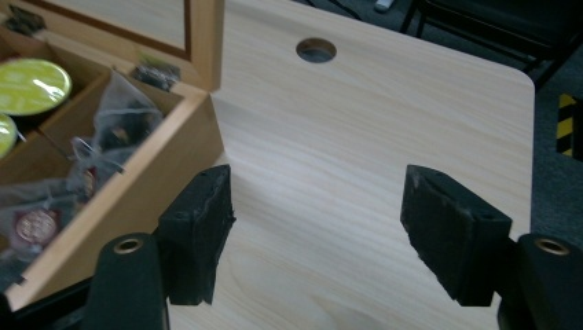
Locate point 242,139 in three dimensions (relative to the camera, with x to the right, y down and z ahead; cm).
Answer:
(-4.6, -2.4, 28.8)

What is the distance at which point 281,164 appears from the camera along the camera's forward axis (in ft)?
0.903

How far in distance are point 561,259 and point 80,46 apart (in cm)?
30.9

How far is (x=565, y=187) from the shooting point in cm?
108.2

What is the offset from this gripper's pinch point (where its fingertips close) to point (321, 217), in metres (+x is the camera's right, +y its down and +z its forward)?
(0.016, 0.038, 0.136)

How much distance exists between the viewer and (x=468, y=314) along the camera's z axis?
0.212m

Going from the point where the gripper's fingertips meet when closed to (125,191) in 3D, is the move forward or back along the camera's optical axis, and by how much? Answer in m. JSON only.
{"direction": "forward", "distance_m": 0.062}

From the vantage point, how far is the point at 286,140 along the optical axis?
29.0 centimetres

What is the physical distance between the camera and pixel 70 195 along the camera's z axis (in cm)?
18.8

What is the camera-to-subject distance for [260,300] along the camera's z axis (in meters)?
0.213

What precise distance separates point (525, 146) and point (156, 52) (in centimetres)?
35.2

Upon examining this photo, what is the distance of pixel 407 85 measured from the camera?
338 millimetres

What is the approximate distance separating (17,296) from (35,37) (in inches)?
8.33

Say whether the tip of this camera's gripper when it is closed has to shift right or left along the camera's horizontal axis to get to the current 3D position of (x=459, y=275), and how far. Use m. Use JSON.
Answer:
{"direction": "right", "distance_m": 0.030}

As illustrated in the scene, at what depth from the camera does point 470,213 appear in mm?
65

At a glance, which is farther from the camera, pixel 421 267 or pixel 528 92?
pixel 528 92

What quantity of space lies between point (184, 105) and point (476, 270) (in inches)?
7.73

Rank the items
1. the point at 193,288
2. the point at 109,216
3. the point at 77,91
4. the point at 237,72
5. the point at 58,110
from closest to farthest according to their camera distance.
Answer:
1. the point at 193,288
2. the point at 109,216
3. the point at 58,110
4. the point at 77,91
5. the point at 237,72

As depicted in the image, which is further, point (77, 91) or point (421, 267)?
point (77, 91)

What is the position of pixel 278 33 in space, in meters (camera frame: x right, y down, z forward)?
(-0.016, -0.167, 0.380)

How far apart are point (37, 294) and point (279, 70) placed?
0.284 meters

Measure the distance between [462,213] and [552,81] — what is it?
177.1 cm

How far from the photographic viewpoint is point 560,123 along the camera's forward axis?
123.3 centimetres

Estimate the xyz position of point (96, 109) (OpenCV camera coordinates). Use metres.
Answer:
(-0.147, -0.042, 0.224)

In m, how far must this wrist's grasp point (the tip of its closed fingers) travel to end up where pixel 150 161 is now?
0.121

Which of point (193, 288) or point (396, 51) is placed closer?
point (193, 288)

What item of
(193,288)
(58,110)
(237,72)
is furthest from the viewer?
(237,72)
